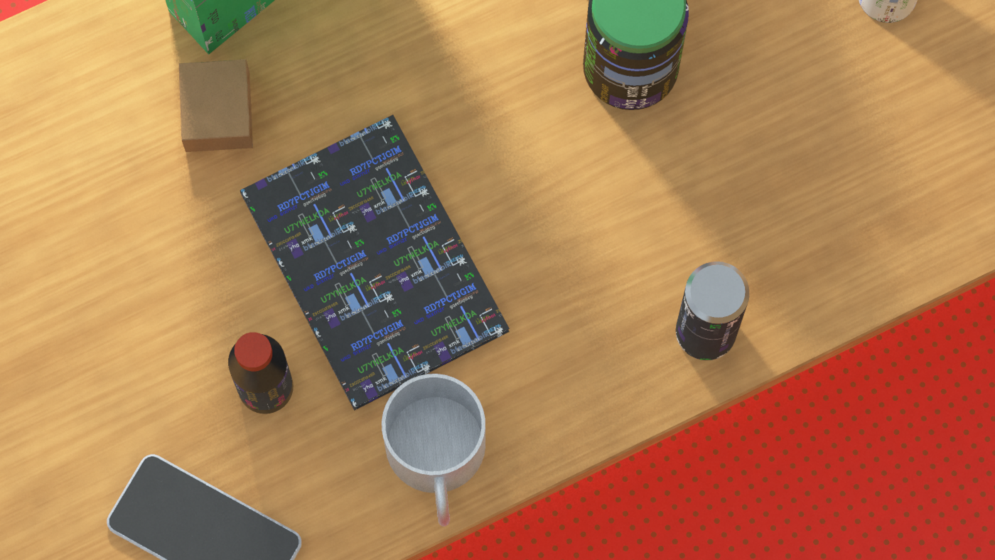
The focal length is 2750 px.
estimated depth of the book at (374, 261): 2.39 m
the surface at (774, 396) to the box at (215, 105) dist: 0.86 m
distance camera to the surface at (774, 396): 3.00 m
